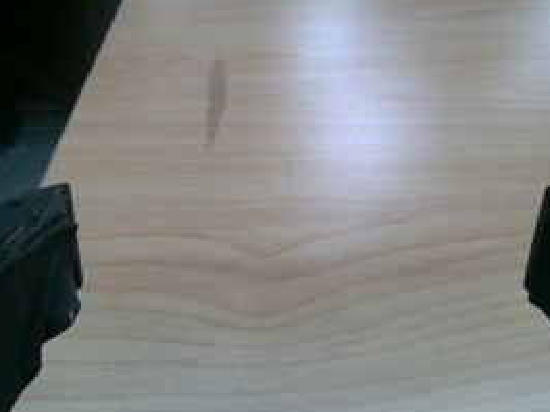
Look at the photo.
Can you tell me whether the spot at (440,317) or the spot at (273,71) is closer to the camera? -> spot at (440,317)
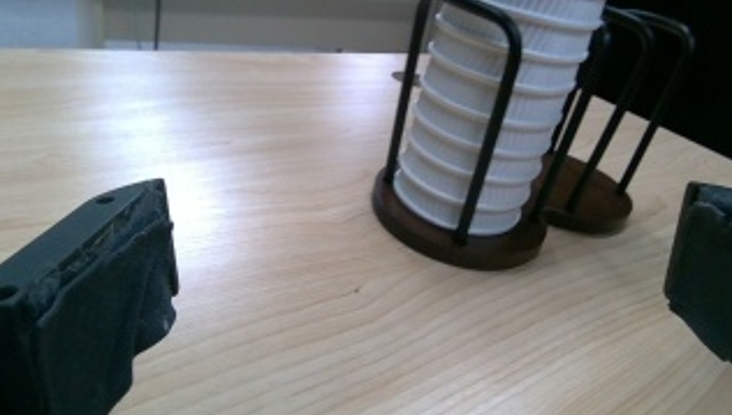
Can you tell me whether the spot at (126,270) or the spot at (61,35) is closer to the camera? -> spot at (126,270)
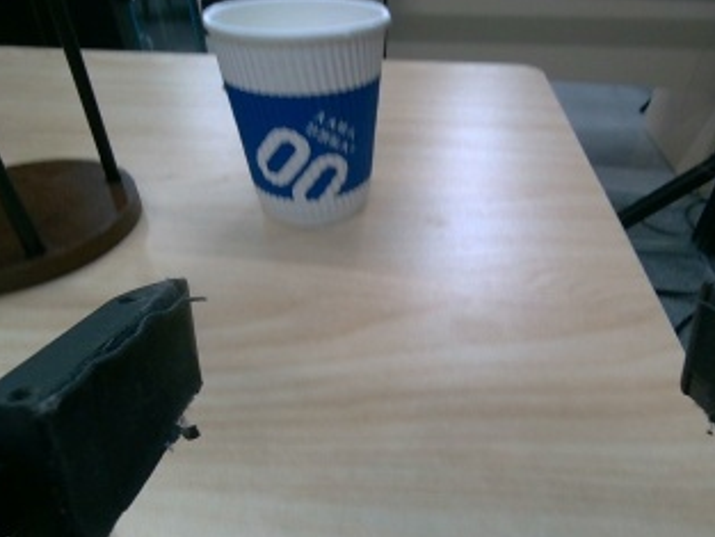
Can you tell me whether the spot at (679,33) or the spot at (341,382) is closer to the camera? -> spot at (341,382)
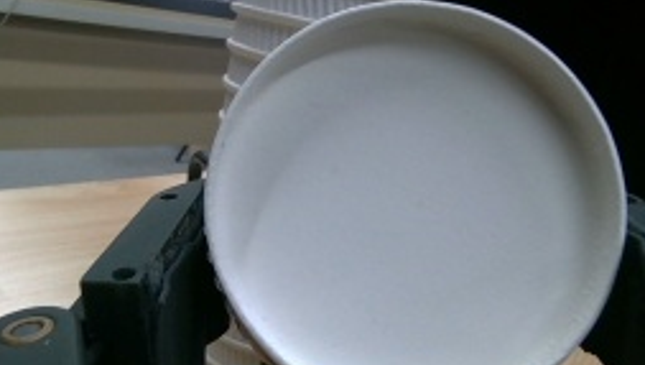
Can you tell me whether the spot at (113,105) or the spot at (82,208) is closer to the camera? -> spot at (82,208)
